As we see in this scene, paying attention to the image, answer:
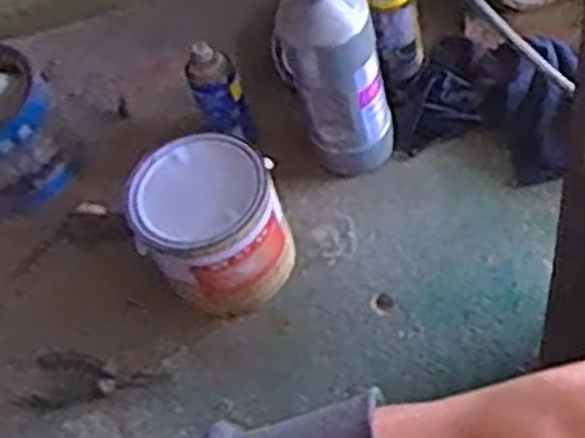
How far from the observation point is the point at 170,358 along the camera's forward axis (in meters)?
1.063

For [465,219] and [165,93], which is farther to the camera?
[165,93]

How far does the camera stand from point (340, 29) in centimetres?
97.1

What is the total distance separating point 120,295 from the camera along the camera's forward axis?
1.191m

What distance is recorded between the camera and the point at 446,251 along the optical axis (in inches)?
42.05

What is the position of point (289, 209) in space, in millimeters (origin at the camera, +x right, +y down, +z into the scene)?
(-2, -12, 1149)

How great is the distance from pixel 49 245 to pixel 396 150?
0.448 metres

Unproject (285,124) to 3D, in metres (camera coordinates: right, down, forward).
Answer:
(-0.008, -0.131, 1.247)

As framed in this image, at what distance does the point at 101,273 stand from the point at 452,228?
449 millimetres

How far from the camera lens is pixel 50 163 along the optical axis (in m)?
1.195

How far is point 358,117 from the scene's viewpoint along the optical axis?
1.073 meters

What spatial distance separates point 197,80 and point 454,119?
32.4 cm

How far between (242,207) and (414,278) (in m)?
0.223

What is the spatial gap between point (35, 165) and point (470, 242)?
55.1 cm

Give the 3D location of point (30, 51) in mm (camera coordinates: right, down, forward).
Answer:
(-369, -242, 1346)

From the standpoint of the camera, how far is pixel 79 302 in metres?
1.196

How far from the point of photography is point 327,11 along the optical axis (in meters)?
0.954

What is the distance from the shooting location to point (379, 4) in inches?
40.95

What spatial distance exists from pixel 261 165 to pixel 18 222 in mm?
386
